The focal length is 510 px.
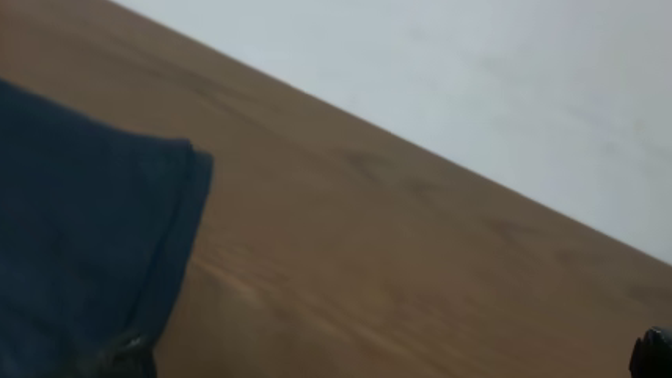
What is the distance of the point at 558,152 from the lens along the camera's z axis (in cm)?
64.8

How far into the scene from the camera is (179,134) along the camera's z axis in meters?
0.527

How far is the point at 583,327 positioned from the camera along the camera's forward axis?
0.518 meters

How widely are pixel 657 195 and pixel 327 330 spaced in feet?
1.679

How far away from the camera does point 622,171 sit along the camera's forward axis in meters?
0.640

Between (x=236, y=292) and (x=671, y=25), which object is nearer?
(x=236, y=292)

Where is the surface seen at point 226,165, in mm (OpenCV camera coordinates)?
(-105, -23, 514)

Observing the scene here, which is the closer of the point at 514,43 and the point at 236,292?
the point at 236,292

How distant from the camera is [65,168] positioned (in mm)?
429

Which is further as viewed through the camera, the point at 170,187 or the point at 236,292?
the point at 170,187

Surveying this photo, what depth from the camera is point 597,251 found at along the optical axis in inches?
25.57

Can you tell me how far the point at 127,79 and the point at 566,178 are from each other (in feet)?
1.807

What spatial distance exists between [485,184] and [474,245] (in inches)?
5.67

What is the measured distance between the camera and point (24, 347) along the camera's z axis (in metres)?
0.307

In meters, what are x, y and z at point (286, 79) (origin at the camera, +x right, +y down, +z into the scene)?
(-0.063, -0.146, 0.684)

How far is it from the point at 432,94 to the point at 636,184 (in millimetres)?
302

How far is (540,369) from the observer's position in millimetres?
452
